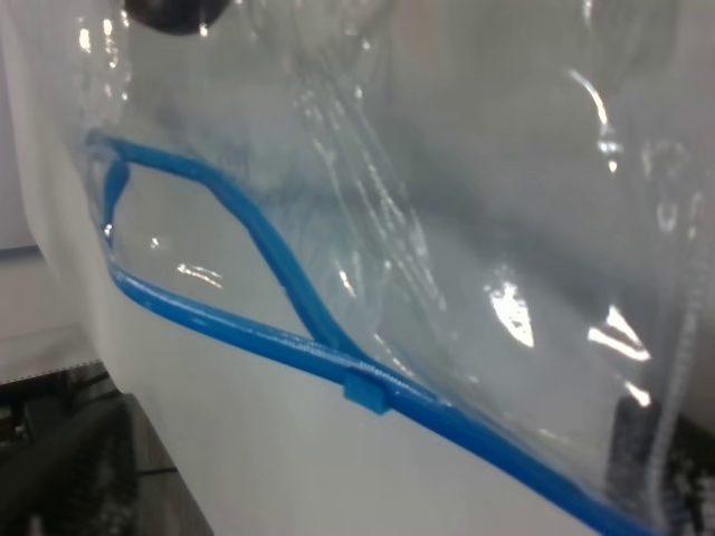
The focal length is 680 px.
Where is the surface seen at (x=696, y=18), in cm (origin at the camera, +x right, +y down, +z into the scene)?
(5.2, -3.9, 10.6)

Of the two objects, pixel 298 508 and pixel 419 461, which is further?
pixel 298 508

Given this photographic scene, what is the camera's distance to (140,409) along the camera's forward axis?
1.495 feet

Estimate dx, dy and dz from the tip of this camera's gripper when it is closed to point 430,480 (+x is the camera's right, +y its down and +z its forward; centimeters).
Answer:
(1.7, 2.9, 6.9)

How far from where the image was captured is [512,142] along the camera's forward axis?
142 millimetres

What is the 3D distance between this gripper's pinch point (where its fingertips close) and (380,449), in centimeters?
9.1

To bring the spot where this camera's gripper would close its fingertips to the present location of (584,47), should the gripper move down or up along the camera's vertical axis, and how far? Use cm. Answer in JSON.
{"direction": "up", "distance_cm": 7.0}

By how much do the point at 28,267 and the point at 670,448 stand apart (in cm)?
126.8

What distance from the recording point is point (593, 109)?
12.5cm

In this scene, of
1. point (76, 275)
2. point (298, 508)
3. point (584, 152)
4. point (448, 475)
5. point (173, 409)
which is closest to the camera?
point (584, 152)

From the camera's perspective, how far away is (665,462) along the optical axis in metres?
0.103

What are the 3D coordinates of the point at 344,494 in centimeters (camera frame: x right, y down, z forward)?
(-0.5, 7.7, 23.3)

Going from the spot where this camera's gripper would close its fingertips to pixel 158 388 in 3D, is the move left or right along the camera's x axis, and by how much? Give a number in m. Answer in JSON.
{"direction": "left", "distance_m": 0.123}

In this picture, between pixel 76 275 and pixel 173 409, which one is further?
pixel 76 275

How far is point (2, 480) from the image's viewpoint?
89mm

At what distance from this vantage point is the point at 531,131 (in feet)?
0.450

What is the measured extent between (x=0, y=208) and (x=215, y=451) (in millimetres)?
633

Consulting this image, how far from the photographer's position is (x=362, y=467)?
219 millimetres

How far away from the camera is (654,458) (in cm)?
10.6

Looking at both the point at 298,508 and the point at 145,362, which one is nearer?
the point at 298,508

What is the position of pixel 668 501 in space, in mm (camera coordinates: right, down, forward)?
(46, 35, 102)

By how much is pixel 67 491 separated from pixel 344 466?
145 mm

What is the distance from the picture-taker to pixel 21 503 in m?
0.084

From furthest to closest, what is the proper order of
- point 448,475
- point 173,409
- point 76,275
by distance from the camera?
point 76,275, point 173,409, point 448,475

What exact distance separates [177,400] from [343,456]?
184 mm

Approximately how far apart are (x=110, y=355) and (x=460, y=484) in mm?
383
